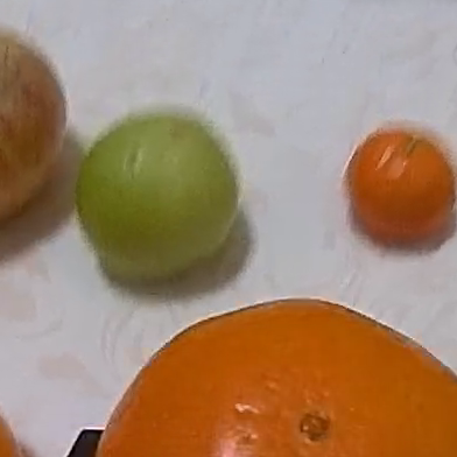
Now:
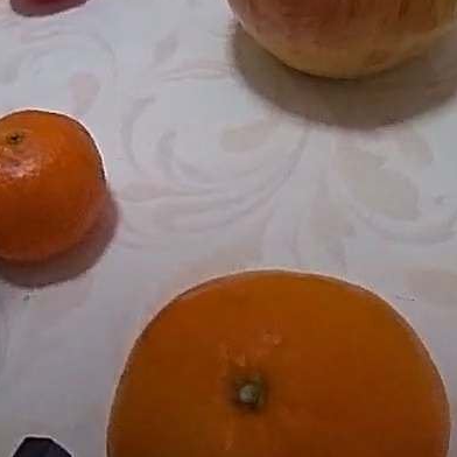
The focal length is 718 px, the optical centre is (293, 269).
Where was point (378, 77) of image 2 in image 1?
[14, 218]
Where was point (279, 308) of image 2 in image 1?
out of view
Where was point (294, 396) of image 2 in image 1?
out of view
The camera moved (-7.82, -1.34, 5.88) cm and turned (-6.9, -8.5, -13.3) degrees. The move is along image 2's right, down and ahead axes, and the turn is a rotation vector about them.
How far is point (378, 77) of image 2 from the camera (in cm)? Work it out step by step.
In image 1: (14, 218)
Lens distortion: too large to triangulate
Estimated depth ~ 19.5 cm
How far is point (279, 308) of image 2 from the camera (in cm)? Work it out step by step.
In image 1: out of view, so can't triangulate
Estimated depth ~ 11.5 cm
